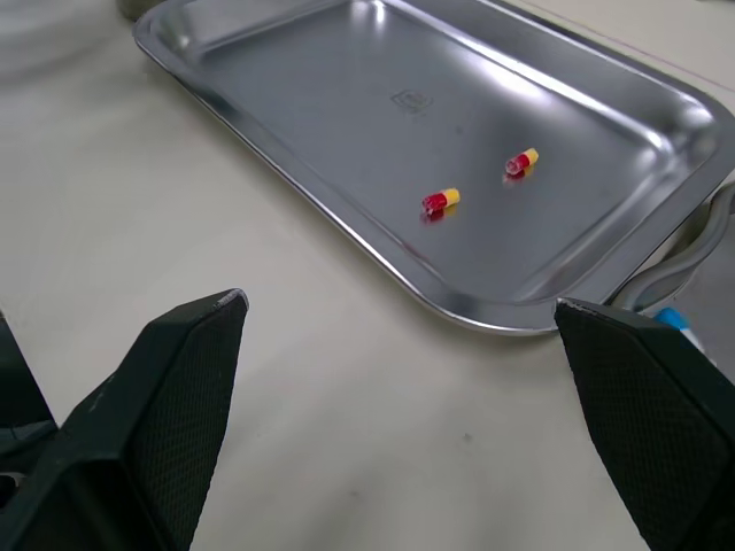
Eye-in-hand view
In this image, the depth of the spot at x=22, y=141 is roughly 229 mm.
The camera is separated from the spot at x=66, y=72 by 268 mm.
From the lens, the spot at x=52, y=323 is about 172 mm away.
Comparing how far the spot at x=660, y=402 and the spot at x=299, y=386 are from the camera, the nearer is the spot at x=660, y=402.
The spot at x=447, y=397 sits 159 mm from the camera.
Judging by eye, the spot at x=616, y=255 is 171 mm from the camera.
